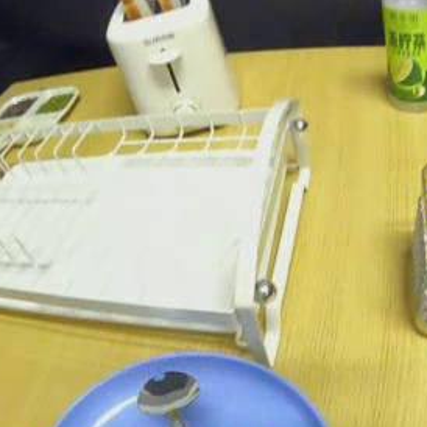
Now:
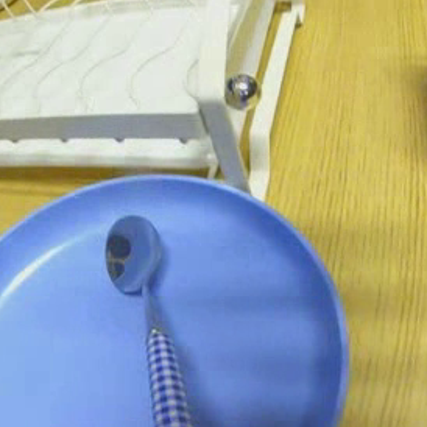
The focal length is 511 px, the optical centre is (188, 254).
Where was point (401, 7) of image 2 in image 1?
[390, 165]
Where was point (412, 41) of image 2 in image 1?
[395, 205]
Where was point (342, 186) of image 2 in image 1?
[332, 340]
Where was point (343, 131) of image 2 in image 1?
[336, 293]
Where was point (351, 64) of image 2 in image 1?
[345, 228]
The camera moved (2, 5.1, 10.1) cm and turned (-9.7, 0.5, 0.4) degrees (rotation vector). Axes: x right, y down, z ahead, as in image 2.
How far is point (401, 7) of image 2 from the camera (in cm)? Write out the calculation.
Match in image 1: (390, 165)
Lens distortion: too large to triangulate
Depth ≈ 35.1 cm
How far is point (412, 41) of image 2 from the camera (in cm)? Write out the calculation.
Match in image 1: (395, 205)
Lens distortion: too large to triangulate
Depth ≈ 31.8 cm
